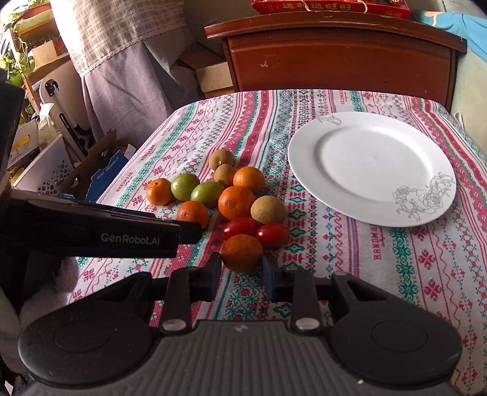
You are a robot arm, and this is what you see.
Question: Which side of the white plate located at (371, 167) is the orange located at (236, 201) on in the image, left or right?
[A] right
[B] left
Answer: [B] left

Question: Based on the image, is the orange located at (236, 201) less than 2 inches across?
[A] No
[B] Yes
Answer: [B] Yes

